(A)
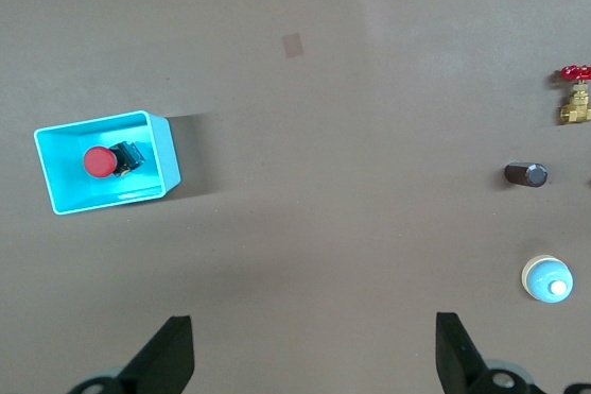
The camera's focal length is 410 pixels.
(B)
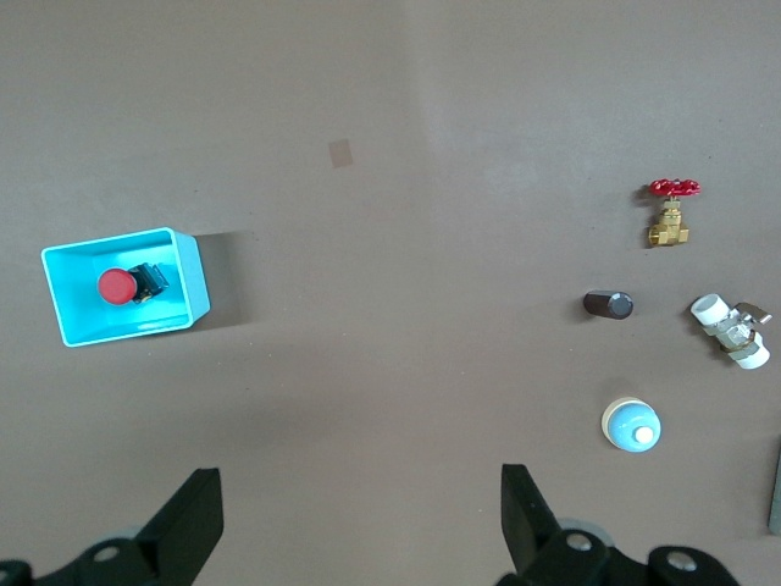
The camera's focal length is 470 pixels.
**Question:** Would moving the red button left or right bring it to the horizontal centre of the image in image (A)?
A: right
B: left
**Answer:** A: right

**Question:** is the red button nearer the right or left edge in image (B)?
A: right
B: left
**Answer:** B: left

